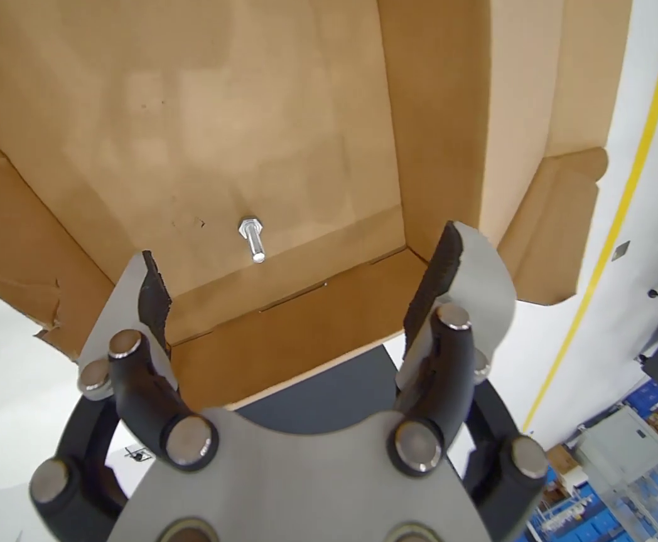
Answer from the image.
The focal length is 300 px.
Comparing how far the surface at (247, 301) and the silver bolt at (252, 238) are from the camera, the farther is the surface at (247, 301).
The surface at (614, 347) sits 2916 mm from the camera.
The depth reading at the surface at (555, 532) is 5147 mm.
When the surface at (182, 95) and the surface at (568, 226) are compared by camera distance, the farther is the surface at (568, 226).
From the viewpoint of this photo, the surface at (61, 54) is 111 mm away.
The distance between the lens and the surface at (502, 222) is 215 mm.
